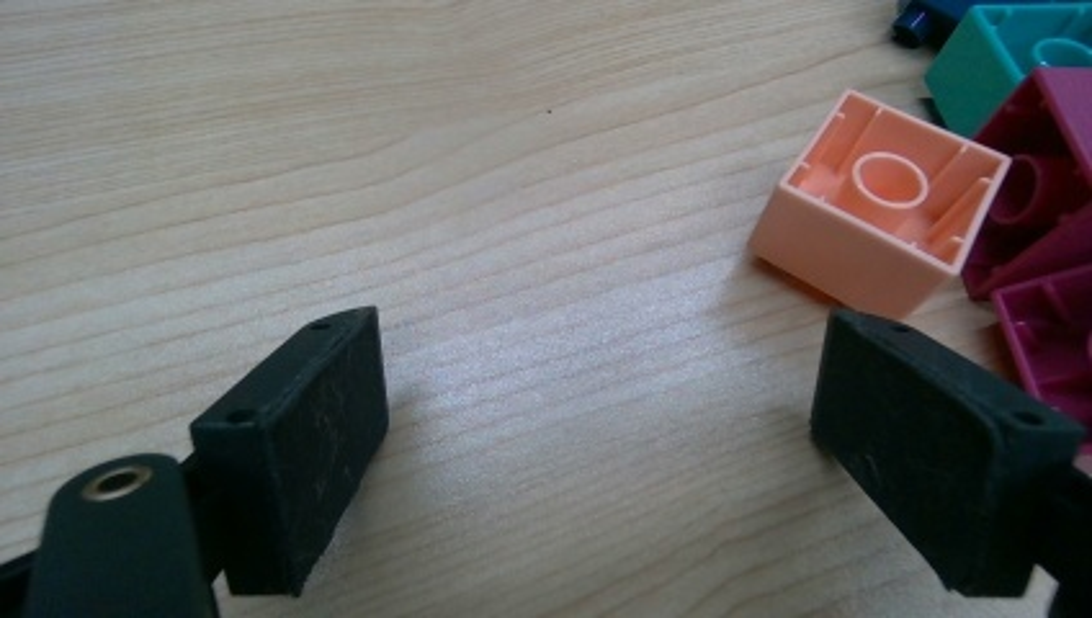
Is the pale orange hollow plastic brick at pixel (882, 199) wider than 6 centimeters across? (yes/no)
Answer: no
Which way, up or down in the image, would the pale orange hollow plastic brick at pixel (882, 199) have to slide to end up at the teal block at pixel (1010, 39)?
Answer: up
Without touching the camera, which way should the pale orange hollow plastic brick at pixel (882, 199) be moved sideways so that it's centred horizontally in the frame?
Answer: left
